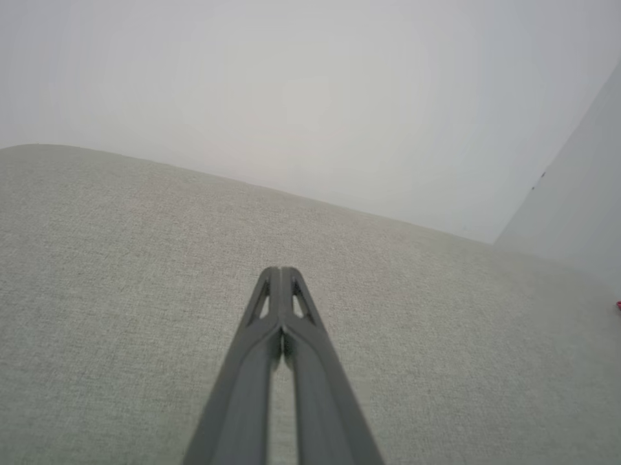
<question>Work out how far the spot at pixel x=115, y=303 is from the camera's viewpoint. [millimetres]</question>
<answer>225 mm from the camera.</answer>
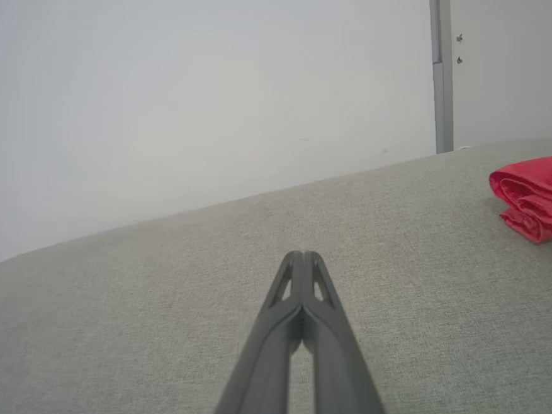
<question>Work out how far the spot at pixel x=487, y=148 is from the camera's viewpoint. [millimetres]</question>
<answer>408 mm from the camera.</answer>
